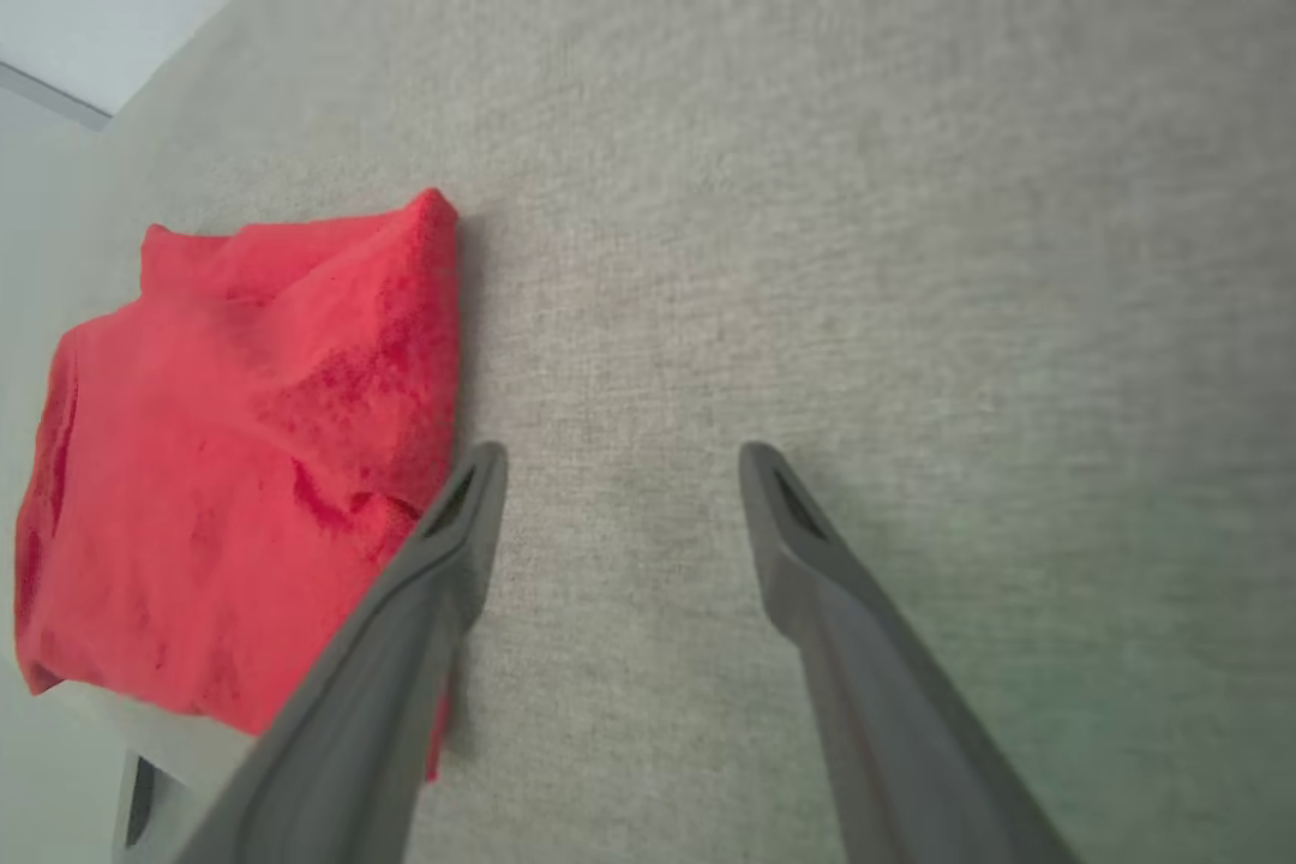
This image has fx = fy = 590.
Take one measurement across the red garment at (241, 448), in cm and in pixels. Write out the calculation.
Physical span ≈ 15.9 cm
Opposite edges: (191, 713), (284, 224)
Span in the image = √((284 - 191)² + (713 - 224)²) = 498 px
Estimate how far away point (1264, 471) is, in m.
0.079
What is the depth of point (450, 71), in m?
0.192
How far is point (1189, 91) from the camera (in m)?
0.088
